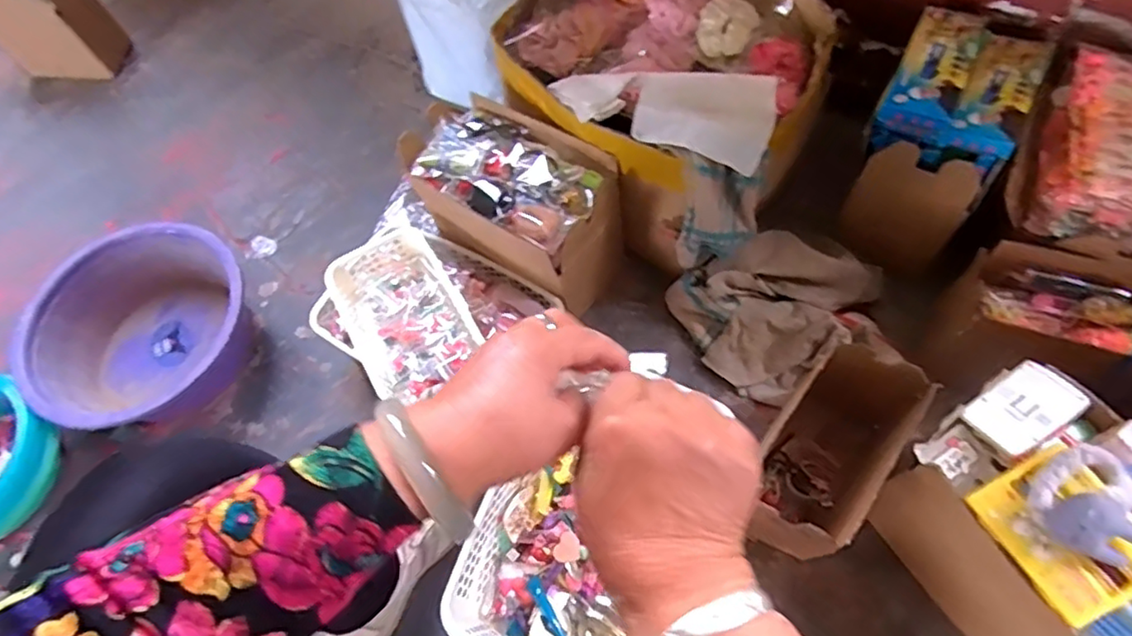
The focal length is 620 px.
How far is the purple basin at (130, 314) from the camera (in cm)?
86.4
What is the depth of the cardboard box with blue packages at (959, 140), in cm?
79.1
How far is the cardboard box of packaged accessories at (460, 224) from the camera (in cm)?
81.1
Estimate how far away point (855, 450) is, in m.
0.620
